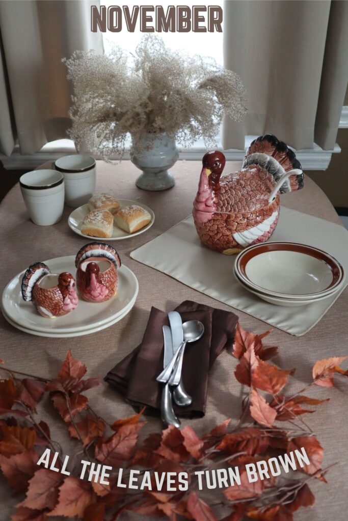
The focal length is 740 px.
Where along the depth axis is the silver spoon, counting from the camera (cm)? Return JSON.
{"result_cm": 124}

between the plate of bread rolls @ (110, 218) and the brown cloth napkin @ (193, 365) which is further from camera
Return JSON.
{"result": "plate of bread rolls"}

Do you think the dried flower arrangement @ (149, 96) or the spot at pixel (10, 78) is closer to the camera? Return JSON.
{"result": "dried flower arrangement @ (149, 96)"}

